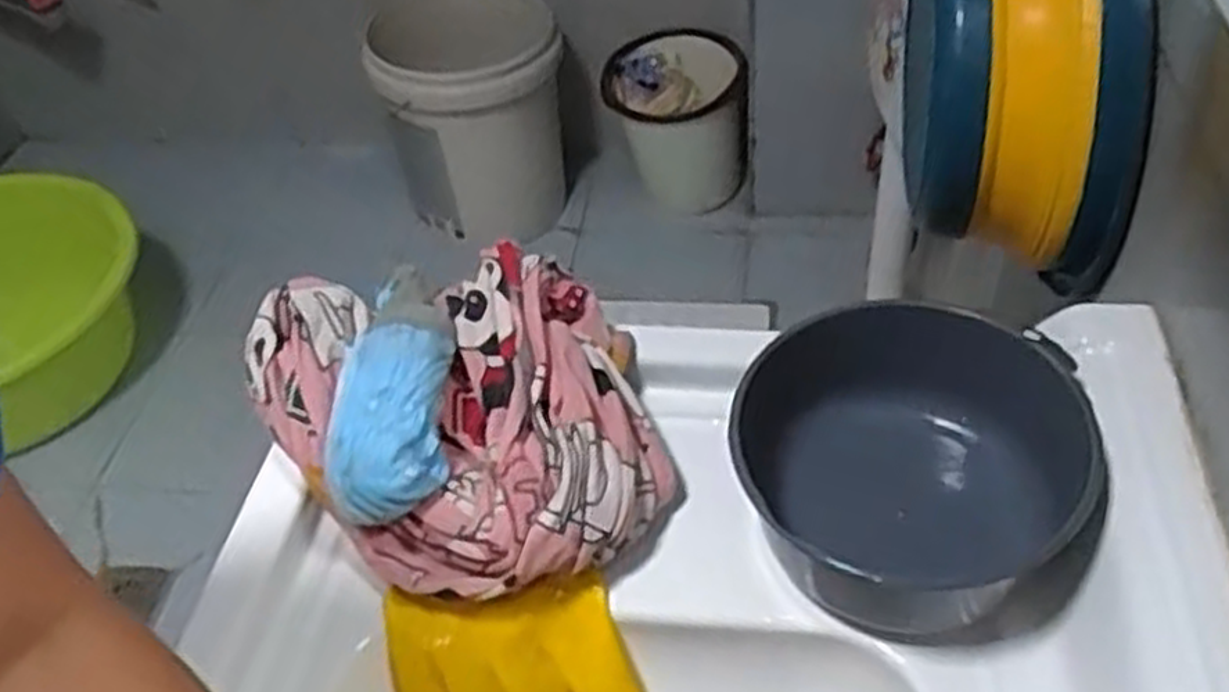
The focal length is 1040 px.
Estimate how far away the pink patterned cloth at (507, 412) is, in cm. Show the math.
Edges: (314, 276), (464, 601)
Actual size ≈ 17.8 cm
Size in pixels = √((464 − 314)² + (601 − 276)²) = 358 px
Distance = focal length × actual size ÷ size in pixels = 1040 × 17.8 ÷ 358 = 51.7 cm
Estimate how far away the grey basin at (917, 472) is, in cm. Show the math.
Edges: (733, 469), (1107, 469)
Actual size ≈ 19.0 cm
Size in pixels = 1107 − 733 = 374 px
Distance = focal length × actual size ÷ size in pixels = 1040 × 19.0 ÷ 374 = 52.8 cm
